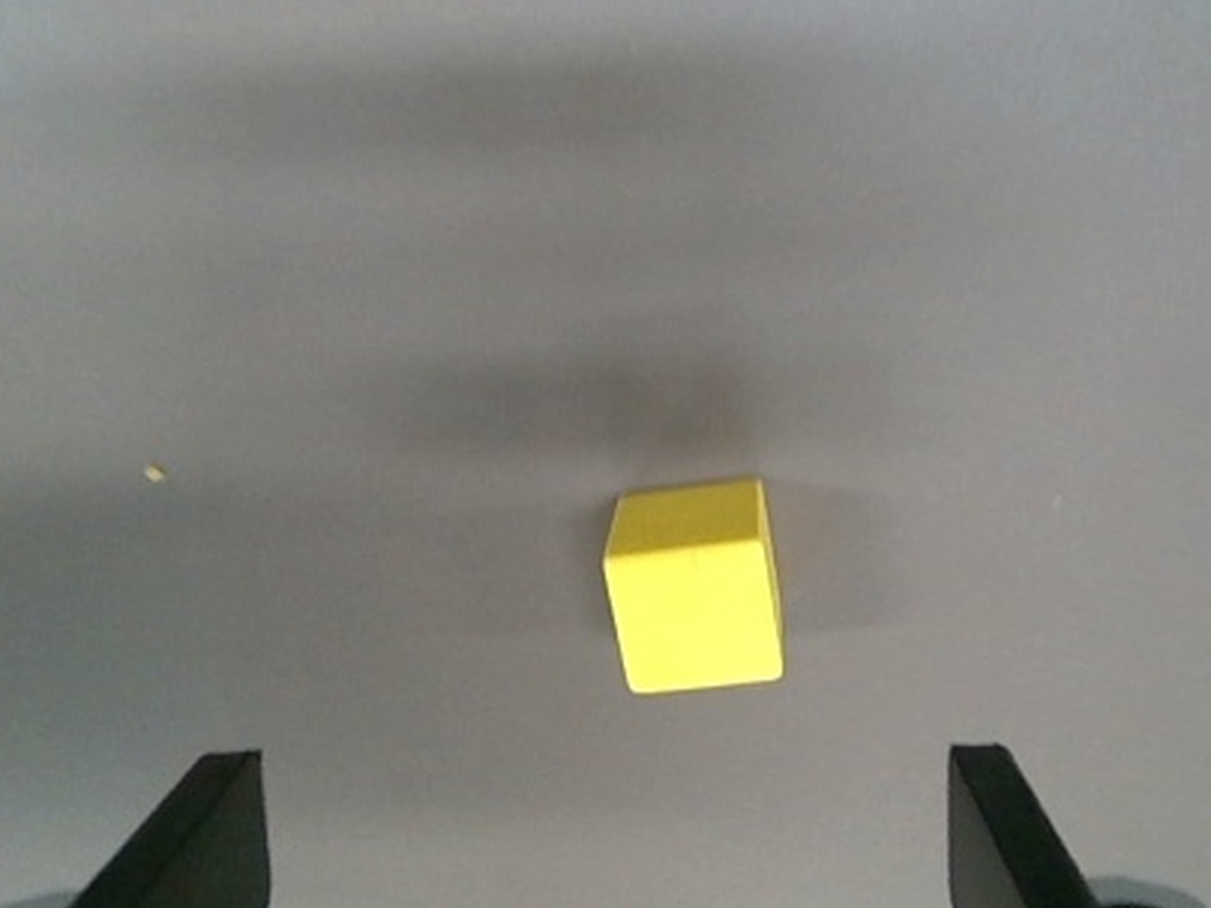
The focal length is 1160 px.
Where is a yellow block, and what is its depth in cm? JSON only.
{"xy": [693, 591], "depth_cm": 36.5}
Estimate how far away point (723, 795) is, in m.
0.437
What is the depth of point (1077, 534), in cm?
39.7
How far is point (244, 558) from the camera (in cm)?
41.9
